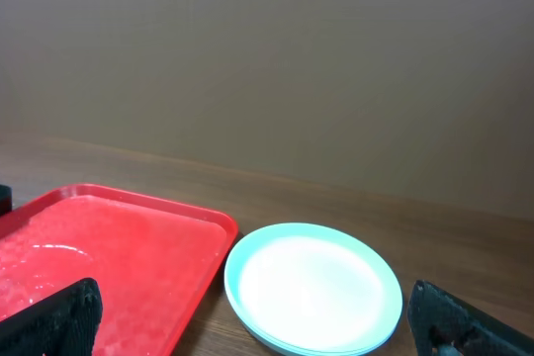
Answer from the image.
Q: gap between jaw tips and the tray at (137, 241)?
a. 18.9 cm
b. 35.2 cm
A: b
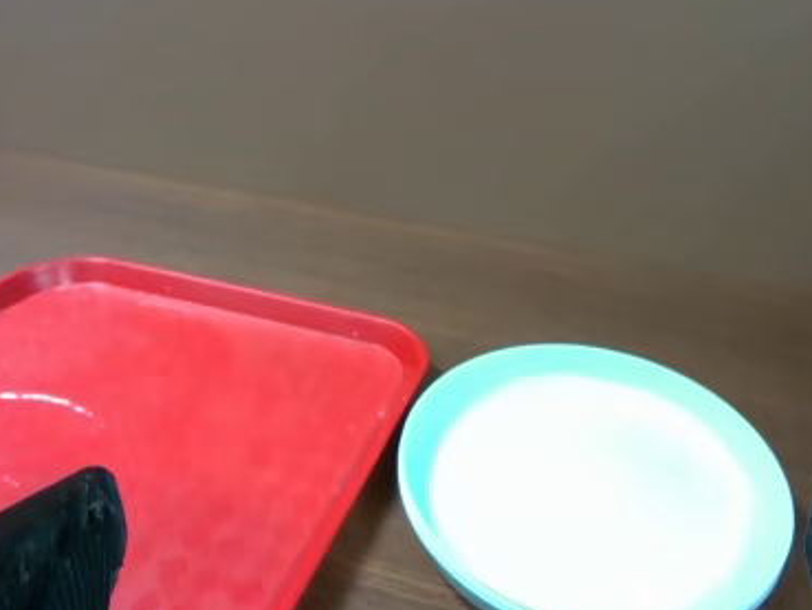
Q: gap between jaw tips and the tray at (221, 388)?
a. 34.7 cm
b. 55.3 cm
A: a
